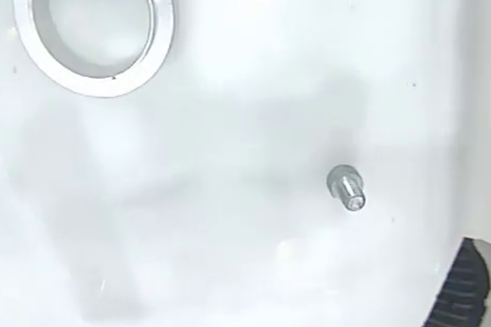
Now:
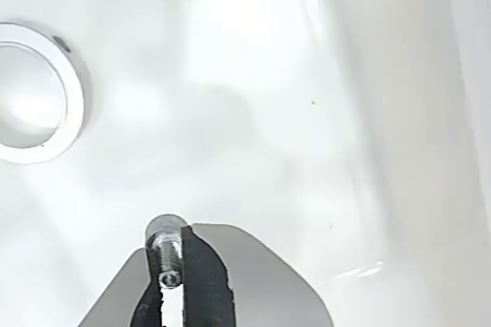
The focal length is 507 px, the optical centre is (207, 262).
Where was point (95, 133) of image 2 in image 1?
[170, 73]
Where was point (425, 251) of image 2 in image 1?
hidden
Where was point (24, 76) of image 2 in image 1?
out of view
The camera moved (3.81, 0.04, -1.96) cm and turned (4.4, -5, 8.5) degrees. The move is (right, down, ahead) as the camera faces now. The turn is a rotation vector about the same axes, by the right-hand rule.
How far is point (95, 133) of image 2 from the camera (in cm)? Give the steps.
Same point in image 1: (170, 73)
Lens distortion: small
Corrected for the turn = (170, 73) rotated by (-4.4, 5, -8.5) degrees = (191, 121)
Shift in x = 191 - 95 = 96 px
Pixels from centre = 191 - 207 = -16 px
Depth = (focal length * move right - pixels from centre * move ahead) / shift = (507 * 3.81 - (-16) * (-1.96)) / 96 = (1931.67 - 31.36) / 96 = 1900.31 / 96 = 19.8 cm
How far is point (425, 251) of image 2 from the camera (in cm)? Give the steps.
Same point in image 1: hidden, so can't triangulate
Estimated depth ≈ 21.7 cm
